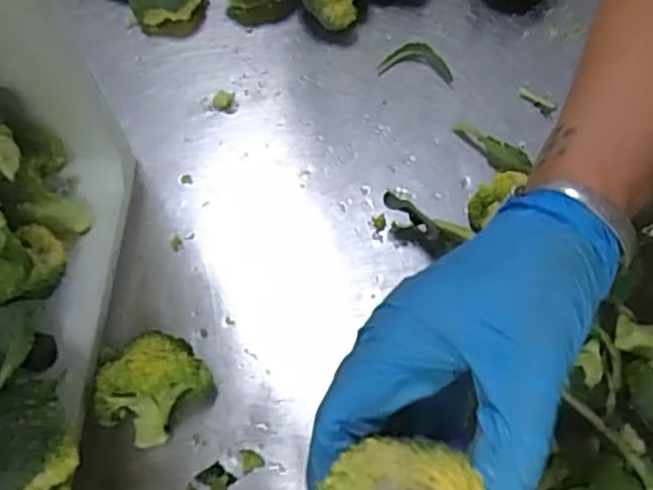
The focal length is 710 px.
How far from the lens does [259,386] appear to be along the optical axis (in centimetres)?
44.0

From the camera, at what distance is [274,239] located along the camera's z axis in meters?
0.48

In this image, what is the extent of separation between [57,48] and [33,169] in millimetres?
74

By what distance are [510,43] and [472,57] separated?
3.5 cm

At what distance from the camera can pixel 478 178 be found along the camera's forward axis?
0.49 metres

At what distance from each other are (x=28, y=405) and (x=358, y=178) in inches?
9.36

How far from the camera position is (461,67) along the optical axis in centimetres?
51.8

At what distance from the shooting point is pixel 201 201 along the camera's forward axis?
489 millimetres

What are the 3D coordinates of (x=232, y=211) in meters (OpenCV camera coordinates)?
(-0.062, -0.024, 0.487)

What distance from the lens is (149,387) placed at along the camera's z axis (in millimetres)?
403

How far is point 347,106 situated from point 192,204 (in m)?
0.13

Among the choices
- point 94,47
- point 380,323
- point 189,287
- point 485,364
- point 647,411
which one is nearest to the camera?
point 485,364

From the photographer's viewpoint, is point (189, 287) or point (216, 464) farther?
point (189, 287)

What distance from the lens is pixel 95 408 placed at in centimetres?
41.8

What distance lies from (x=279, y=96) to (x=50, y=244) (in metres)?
0.19

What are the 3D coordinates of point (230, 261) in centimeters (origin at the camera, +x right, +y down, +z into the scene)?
(-6.1, 0.9, 47.1)

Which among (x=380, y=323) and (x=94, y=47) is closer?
(x=380, y=323)

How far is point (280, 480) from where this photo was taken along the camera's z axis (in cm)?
41.7

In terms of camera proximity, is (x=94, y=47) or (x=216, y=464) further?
(x=94, y=47)

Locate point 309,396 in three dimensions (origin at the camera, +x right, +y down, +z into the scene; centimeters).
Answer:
(-0.9, 8.8, 43.4)

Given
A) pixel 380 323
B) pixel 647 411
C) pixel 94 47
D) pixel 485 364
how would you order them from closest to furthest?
1. pixel 485 364
2. pixel 380 323
3. pixel 647 411
4. pixel 94 47

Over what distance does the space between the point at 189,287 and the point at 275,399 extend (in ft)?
0.29

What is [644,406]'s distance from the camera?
1.283 feet
